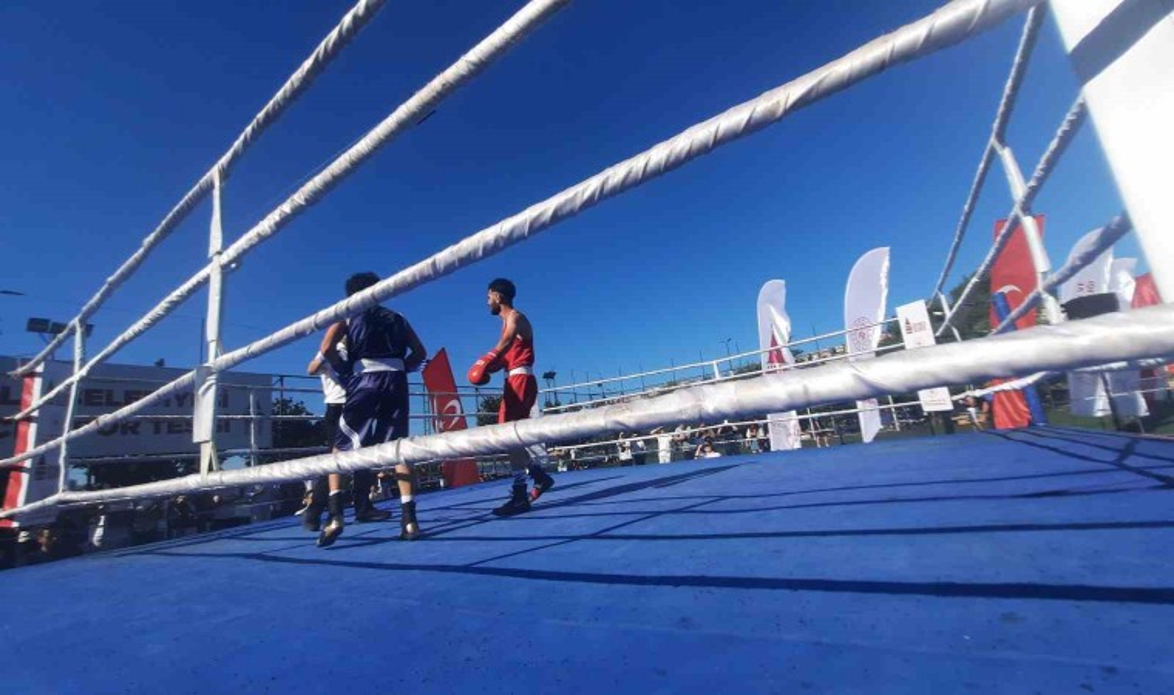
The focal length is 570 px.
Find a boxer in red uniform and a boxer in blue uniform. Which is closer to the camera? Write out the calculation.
Boxer in red uniform: pixel (515, 389), depth ≈ 410.8 cm
Boxer in blue uniform: pixel (371, 397), depth ≈ 352.4 cm
Compare the depths: 352.4 < 410.8
Closer to the camera: boxer in blue uniform
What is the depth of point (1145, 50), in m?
1.552
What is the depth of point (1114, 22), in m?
1.574
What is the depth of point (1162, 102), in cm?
153.0
